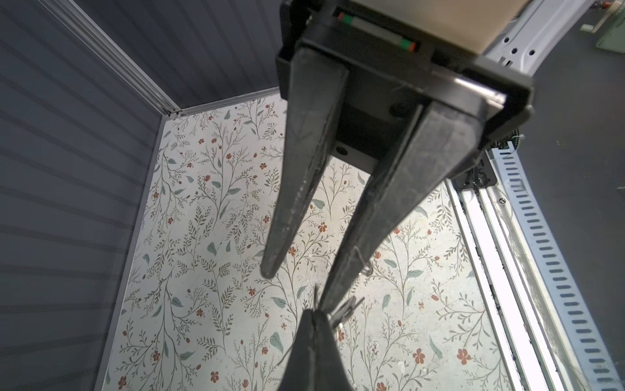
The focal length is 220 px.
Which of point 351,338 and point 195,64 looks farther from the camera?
point 195,64

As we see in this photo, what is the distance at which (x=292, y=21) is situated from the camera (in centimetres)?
9.0

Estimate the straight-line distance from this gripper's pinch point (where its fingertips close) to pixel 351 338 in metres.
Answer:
0.331

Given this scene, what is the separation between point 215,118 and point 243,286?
1.438 feet

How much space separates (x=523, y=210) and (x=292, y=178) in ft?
1.584

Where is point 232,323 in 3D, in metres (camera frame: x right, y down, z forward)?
(-0.153, 0.227, 0.416)

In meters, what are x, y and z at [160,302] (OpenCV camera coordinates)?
(-0.319, 0.210, 0.461)

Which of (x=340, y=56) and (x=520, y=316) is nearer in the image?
(x=340, y=56)

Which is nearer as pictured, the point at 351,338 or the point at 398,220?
the point at 398,220

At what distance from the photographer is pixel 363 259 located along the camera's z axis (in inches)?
3.09

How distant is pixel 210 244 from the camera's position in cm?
48.7

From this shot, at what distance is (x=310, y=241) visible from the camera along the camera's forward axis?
0.443 m

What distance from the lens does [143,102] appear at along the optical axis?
2.111 ft

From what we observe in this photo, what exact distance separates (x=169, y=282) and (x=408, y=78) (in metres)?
0.566

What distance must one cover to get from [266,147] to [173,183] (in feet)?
0.850

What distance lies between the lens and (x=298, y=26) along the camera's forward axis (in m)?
0.093

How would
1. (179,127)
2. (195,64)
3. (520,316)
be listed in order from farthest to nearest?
(179,127) → (195,64) → (520,316)

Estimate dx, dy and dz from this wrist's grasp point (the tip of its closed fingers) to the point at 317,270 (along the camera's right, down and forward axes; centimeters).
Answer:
(1.1, 8.3, 32.6)

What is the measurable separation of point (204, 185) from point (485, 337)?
61.8cm

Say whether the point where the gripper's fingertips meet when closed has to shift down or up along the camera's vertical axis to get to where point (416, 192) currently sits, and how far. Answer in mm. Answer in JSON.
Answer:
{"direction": "up", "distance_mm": 52}

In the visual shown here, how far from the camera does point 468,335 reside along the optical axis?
0.339 m

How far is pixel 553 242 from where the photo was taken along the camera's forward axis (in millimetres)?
358

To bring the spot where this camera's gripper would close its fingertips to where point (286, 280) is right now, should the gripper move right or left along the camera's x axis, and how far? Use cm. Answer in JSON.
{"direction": "left", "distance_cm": 5.0}

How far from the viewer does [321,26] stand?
0.263 ft

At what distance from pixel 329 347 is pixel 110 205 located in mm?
663

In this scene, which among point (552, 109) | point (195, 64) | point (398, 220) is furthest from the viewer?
point (195, 64)

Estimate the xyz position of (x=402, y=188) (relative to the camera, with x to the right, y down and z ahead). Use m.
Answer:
(0.031, -0.002, 0.076)
